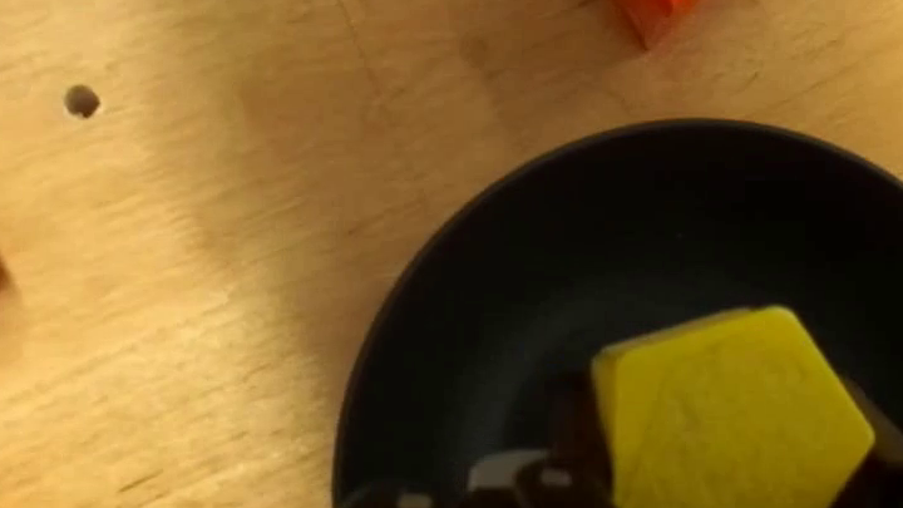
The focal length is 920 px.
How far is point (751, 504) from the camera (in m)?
0.14
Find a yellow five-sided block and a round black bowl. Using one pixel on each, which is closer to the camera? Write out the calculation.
Yellow five-sided block: at (739, 439), depth: about 14.3 cm
Round black bowl: at (681, 200), depth: about 23.5 cm
Depths: 14.3 < 23.5
Closer: yellow five-sided block
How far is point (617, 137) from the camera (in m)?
0.21
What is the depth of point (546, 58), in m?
0.28
